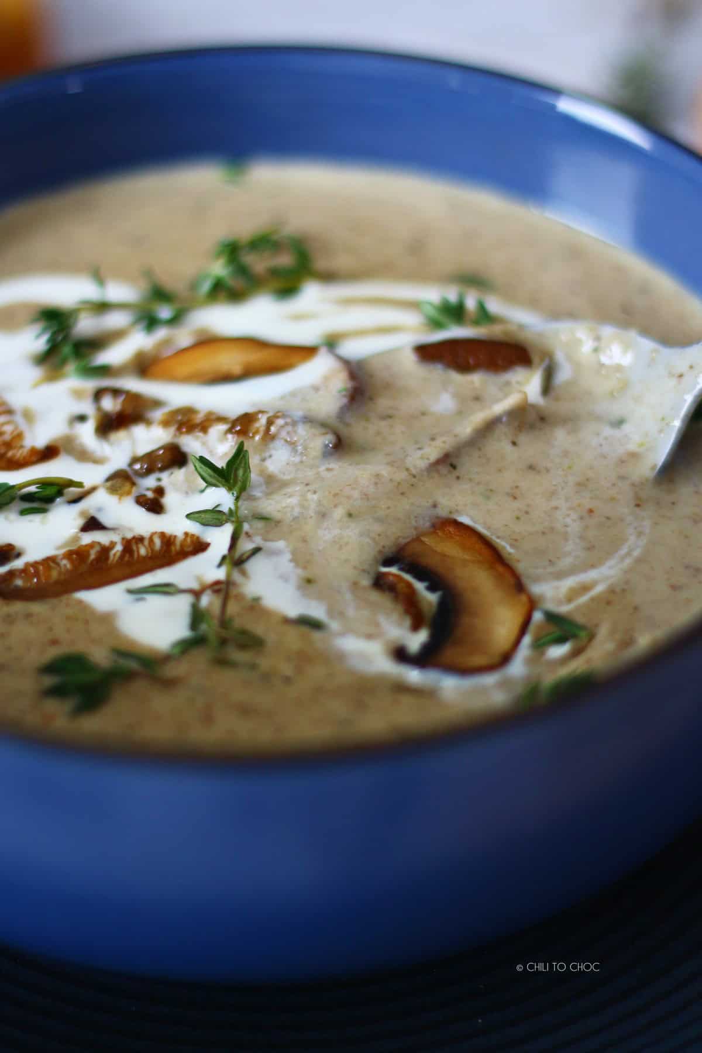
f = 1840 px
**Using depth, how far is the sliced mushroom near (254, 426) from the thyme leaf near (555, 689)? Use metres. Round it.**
approx. 0.08 metres

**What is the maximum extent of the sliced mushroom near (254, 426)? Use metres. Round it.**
approx. 0.03 metres

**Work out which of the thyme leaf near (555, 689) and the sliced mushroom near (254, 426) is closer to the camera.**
the thyme leaf

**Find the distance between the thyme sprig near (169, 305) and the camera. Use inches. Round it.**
approx. 16 inches

